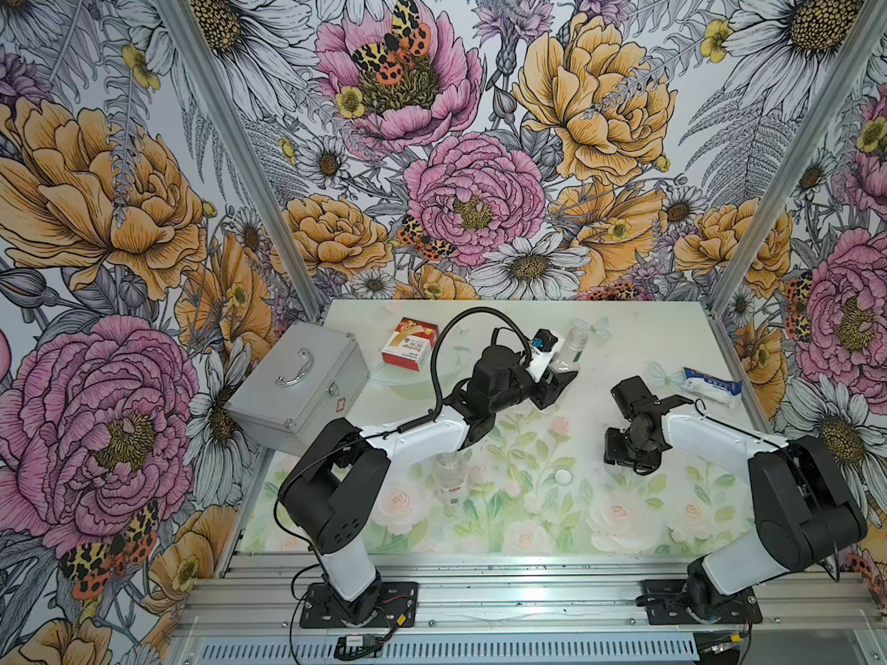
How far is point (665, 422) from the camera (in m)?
0.651
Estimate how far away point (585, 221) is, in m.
1.062
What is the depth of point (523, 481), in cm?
90.7
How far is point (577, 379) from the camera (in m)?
0.830
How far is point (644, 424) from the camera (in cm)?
68.6
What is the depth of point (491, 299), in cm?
127.0
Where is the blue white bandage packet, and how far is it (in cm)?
(727, 392), 101.6 cm
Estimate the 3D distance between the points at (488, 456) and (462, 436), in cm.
32.9
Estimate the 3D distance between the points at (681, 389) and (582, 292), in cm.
39.4
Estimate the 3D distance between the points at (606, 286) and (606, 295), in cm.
3.5
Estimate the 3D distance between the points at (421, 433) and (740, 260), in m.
1.001
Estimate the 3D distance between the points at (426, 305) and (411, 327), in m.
0.146
